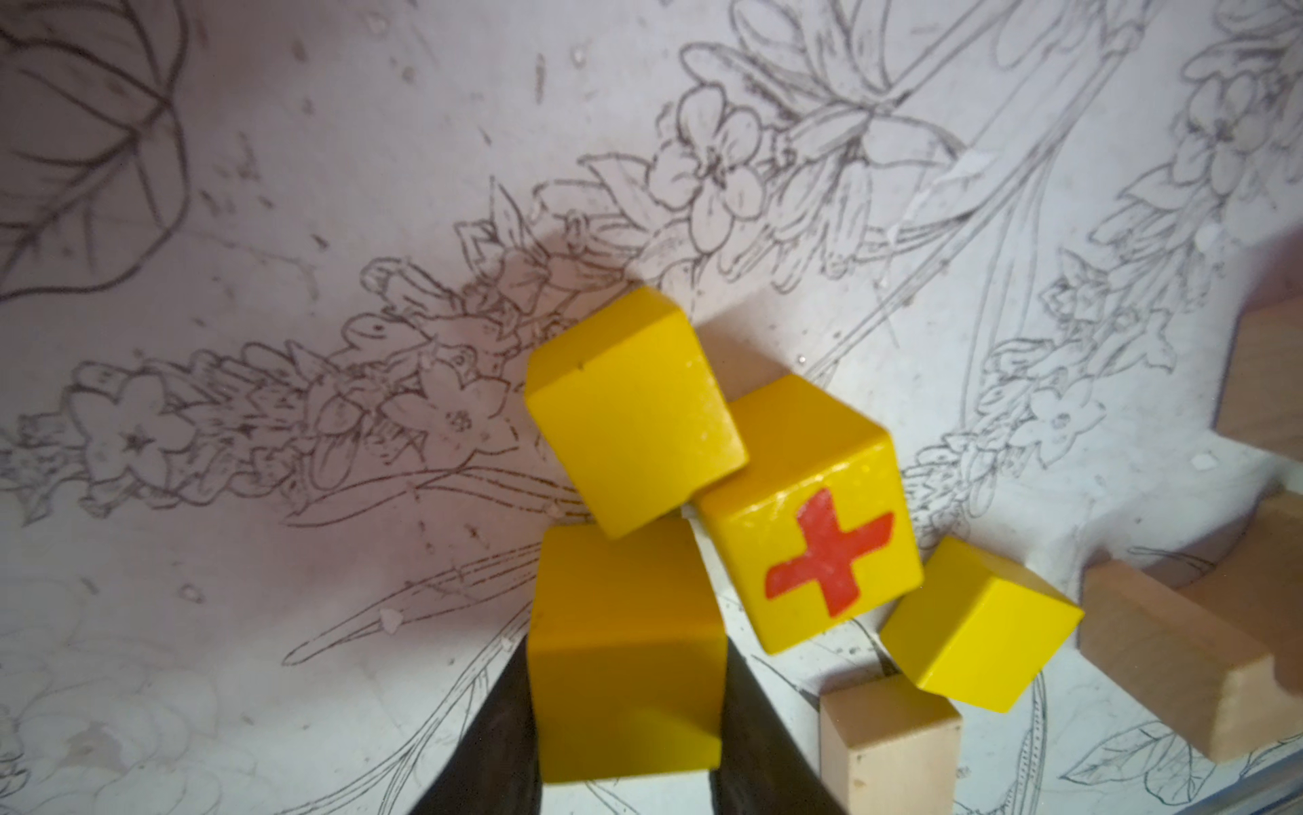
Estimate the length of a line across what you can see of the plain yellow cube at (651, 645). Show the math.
Real size ~ 3.1 cm
Opposite edges: (528, 657), (726, 638)
Size in the image = sqrt((726 - 528)**2 + (657 - 638)**2) = 199 px
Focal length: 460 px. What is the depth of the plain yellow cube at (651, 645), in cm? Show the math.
Depth = focal length * real size / size in the image = 460 * 3.1 / 199 = 7.2 cm
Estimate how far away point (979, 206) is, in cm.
8.6
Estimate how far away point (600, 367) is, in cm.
6.1
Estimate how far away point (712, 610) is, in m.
0.075
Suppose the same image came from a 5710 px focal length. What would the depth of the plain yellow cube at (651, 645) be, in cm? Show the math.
Depth = focal length * real size / size in the image = 5710 * 3.1 / 199 = 88.9 cm
